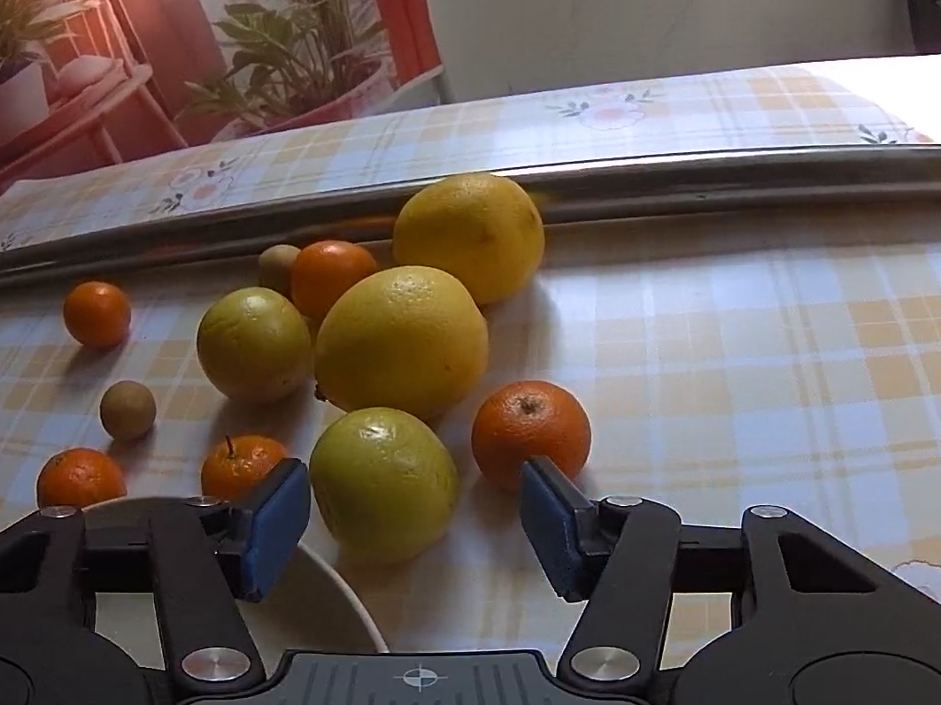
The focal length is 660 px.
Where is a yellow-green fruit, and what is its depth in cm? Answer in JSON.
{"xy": [386, 481], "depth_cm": 18.4}
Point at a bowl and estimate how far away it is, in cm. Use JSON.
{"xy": [340, 593], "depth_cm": 17.4}
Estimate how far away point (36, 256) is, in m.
0.39
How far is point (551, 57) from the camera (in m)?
1.32
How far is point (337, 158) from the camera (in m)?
0.41
